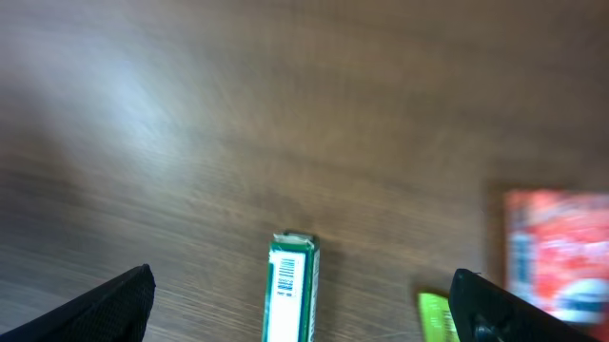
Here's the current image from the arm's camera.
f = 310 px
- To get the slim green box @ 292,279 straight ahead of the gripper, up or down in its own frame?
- down
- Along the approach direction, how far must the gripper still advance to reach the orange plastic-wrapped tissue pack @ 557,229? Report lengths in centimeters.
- 8.6 cm
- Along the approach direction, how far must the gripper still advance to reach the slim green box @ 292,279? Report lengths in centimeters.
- 6.2 cm
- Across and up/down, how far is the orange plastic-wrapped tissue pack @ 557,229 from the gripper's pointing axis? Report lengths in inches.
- 6.2 in right; 1.6 in down
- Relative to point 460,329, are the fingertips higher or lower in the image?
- higher
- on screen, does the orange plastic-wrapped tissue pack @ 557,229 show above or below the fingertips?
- above
